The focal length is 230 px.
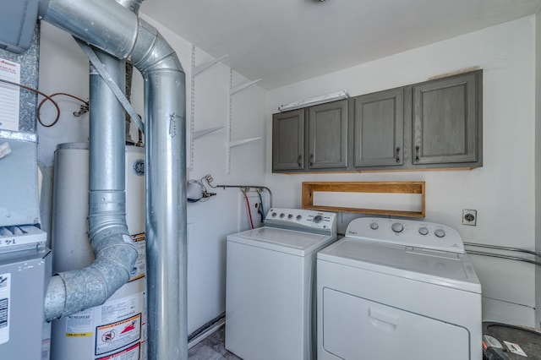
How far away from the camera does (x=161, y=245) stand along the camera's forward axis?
3.36 ft

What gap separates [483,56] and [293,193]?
6.28 ft

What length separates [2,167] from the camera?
2.23 ft

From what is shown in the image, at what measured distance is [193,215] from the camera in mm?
1909

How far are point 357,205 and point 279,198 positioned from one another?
0.89 metres

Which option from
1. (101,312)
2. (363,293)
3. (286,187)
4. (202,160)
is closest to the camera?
(101,312)

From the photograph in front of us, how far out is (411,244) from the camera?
166 cm

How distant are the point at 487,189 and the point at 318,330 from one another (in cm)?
158

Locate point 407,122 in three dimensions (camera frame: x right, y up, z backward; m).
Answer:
(1.04, 0.44, -1.74)

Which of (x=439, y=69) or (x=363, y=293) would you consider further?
(x=439, y=69)

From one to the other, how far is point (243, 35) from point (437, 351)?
233 cm

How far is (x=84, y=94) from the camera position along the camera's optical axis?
4.32 feet

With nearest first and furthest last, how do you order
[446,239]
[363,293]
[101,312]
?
[101,312], [363,293], [446,239]

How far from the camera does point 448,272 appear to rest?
1208mm

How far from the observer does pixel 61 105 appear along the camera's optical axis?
48.7 inches

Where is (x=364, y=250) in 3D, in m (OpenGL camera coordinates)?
(0.65, -0.49, -1.57)

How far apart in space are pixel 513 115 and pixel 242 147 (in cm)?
219

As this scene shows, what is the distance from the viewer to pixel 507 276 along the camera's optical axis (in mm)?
1592

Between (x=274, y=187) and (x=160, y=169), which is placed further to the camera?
(x=274, y=187)

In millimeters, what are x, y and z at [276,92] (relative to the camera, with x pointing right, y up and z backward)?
(77, 1065, -2773)

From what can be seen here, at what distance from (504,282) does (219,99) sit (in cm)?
267

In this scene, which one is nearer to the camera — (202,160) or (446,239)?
(446,239)

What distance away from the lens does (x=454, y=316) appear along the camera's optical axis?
1100 mm
